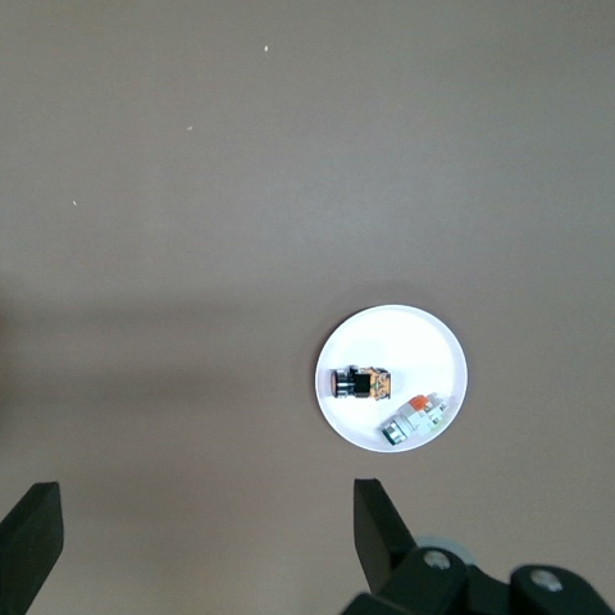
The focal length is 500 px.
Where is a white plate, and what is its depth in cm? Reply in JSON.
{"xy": [404, 340], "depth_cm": 60.9}
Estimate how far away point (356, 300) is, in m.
0.611
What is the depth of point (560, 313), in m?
0.604
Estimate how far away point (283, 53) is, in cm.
58.0
